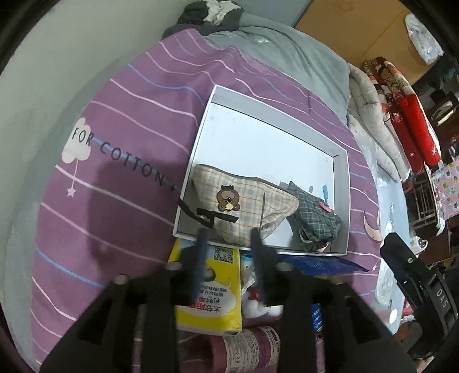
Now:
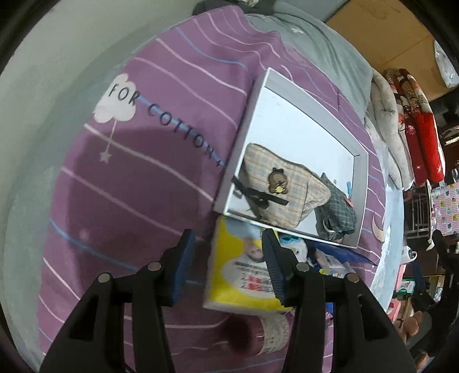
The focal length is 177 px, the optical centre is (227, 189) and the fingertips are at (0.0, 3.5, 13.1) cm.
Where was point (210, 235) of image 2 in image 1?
[167, 256]
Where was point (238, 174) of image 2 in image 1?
[184, 197]
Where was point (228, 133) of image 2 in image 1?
[178, 158]
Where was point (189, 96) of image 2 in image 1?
[138, 129]
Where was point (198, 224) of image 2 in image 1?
[155, 247]
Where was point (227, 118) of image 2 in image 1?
[176, 144]
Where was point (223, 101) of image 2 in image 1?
[171, 128]
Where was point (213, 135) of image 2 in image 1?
[163, 162]
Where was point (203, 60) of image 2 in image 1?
[153, 92]
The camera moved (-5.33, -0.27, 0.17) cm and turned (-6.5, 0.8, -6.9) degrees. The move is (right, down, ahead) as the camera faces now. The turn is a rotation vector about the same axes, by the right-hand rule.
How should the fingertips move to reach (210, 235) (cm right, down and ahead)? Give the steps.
Same point in image 1: (167, 256)
Lens distortion: too large to triangulate
Estimated depth ≈ 17.1 cm
Right of the camera = (x - centre x) * depth / focal length = (210 - 227) * 17.1 / 177 = -1.6 cm
Down from the camera = (y - centre y) * depth / focal length = (235 - 189) * 17.1 / 177 = 4.4 cm
From the fingertips = (right, down, depth) - fingertips = (-1.6, 4.4, 17.1) - (0.0, 3.5, 13.1) = (-1.6, 0.9, 4.0) cm
Would closing now pinch that exact spot? no
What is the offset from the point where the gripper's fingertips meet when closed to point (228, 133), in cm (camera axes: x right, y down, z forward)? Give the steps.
Same point in image 1: (178, 158)
Lens distortion: small
Without the rotation = (178, 158) rotated by (6.5, -0.8, 6.9) degrees = (179, 131)
Shift in x = 179 - 228 = -49 px
Pixels from centre = 179 - 227 = -48 px
Depth = (focal length * move right - pixels from centre * move ahead) / shift = (177 * (-5.33) - (-48) * 0.17) / (-49) = (-943.41 - (-8.16)) / (-49) = -935.25 / (-49) = 19.1 cm
Right of the camera ≈ 0.2 cm
Down from the camera ≈ -6.2 cm
From the fingertips = (right, down, depth) - fingertips = (0.2, -6.2, 19.1) - (0.0, 3.5, 13.1) = (0.2, -9.7, 6.0) cm
Would closing now pinch that exact spot? no
